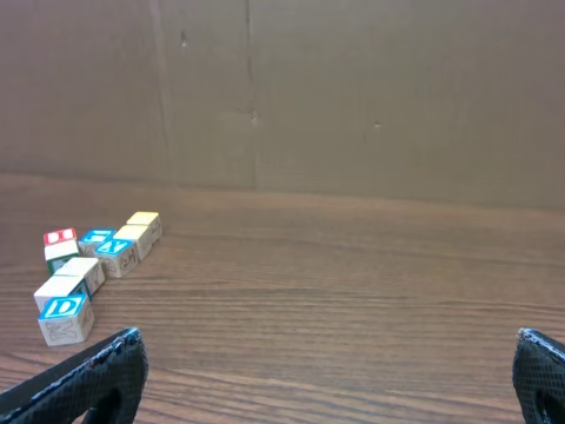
1. Compute the depth of the block at <65, 318> in camera coordinates. (Unit: inches)
12.5 inches
2. How far sideways must you move the gripper to be aligned with the block at <65, 318> in inches?
8.7 inches to the left
